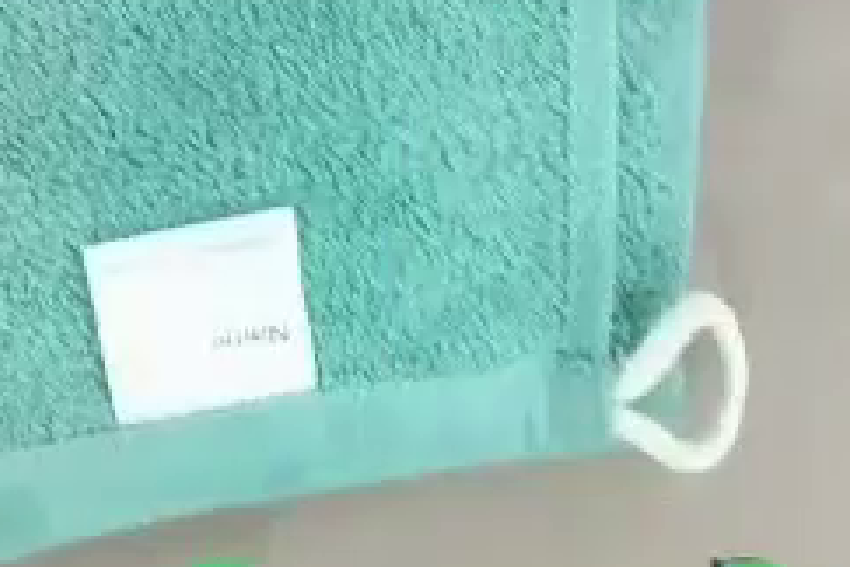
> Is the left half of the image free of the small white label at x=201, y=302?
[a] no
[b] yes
a
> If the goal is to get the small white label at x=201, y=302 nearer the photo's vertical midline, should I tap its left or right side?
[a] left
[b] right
a
